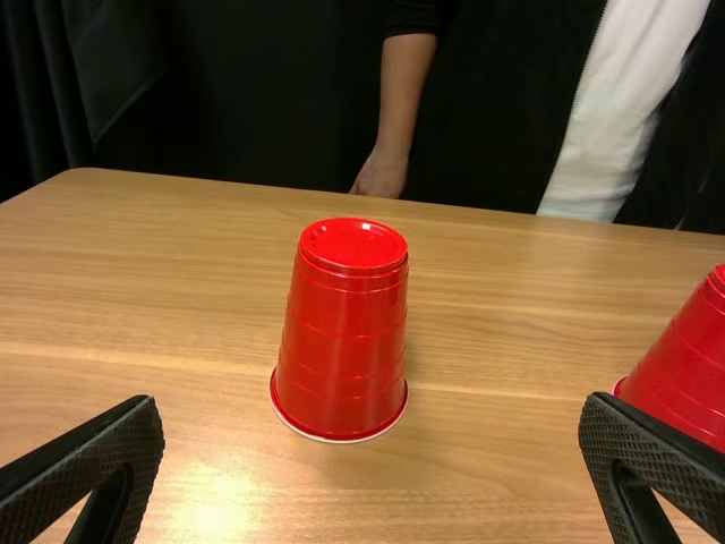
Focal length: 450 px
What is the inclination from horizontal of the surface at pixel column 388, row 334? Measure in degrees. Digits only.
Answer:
82
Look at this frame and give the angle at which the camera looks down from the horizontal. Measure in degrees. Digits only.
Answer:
31
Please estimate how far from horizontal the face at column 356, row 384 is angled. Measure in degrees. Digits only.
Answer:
81
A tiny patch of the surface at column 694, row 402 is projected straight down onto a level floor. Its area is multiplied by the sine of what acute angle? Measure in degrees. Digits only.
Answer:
8
